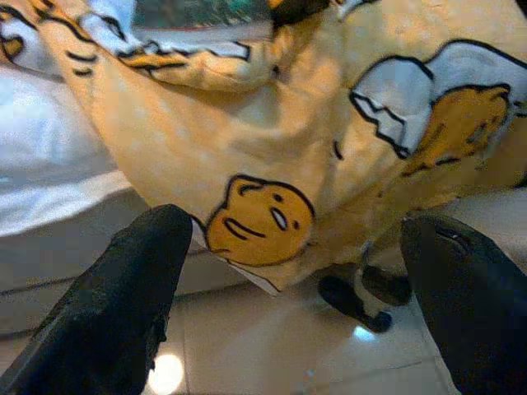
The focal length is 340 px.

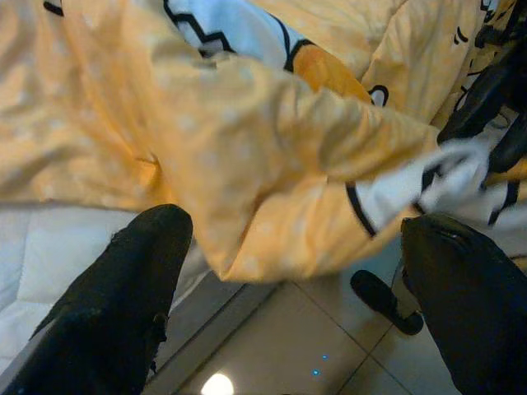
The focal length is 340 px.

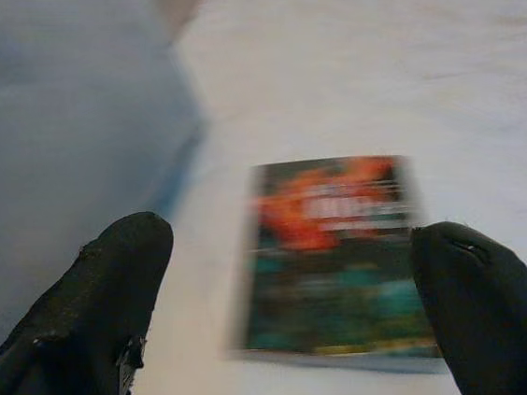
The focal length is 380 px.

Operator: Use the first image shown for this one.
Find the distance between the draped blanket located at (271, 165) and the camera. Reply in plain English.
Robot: I'd say 0.351m.
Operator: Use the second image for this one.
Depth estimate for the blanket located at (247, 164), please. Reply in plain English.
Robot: About 0.248m from the camera.
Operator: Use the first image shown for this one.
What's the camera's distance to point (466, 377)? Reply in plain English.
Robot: About 0.072m from the camera.
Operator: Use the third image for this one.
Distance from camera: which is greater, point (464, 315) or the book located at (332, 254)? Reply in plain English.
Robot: The book located at (332, 254) lies farther out.
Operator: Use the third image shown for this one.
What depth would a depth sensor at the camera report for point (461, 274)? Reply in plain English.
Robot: Depth: 0.078m.
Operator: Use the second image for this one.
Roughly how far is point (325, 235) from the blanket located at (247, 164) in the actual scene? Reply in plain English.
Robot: roughly 0.076m
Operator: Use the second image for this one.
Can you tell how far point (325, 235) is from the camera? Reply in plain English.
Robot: About 0.235m.
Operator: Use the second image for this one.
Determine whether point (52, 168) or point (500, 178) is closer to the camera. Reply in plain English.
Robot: Point (500, 178) is closer.
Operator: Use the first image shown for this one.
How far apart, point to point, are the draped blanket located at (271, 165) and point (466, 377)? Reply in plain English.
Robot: 0.291m
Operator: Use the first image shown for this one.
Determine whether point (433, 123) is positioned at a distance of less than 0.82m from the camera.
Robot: Yes
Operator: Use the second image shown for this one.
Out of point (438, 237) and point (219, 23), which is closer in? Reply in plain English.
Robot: Point (438, 237) is closest.
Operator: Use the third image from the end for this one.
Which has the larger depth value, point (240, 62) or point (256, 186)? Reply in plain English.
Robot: It would be point (256, 186).
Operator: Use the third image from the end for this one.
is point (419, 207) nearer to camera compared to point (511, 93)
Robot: No
